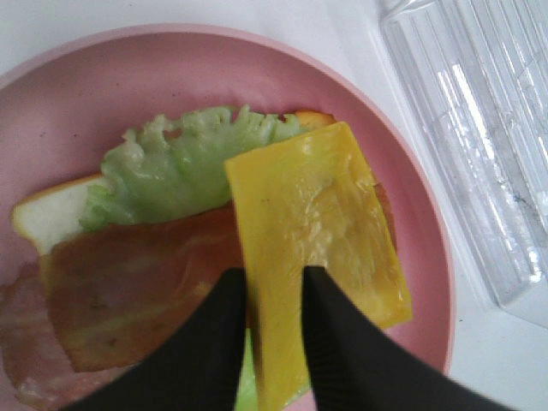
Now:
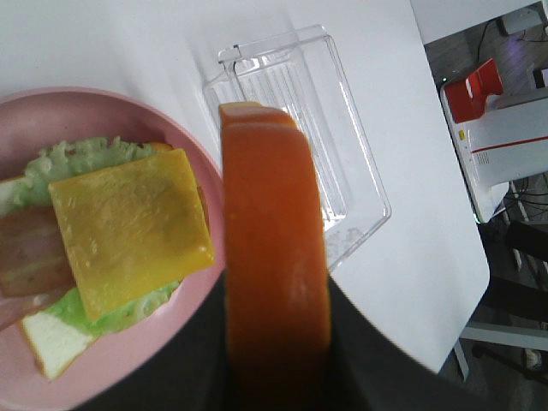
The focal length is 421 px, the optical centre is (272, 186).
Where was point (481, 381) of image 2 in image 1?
out of view
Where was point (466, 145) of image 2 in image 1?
out of view
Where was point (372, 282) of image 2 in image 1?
out of view
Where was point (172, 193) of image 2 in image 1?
[334, 197]
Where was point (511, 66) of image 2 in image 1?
out of view
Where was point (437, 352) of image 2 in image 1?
out of view
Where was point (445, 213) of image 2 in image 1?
out of view
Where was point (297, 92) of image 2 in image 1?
[532, 18]
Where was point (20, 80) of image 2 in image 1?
[112, 26]
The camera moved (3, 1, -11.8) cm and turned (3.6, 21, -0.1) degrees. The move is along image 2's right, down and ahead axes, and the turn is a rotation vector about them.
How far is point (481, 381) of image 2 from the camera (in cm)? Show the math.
Same point in image 1: out of view, so can't triangulate
Depth by eye ≈ 229.5 cm
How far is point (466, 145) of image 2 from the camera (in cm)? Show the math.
Same point in image 1: out of view, so can't triangulate
Depth by eye ≈ 179.2 cm
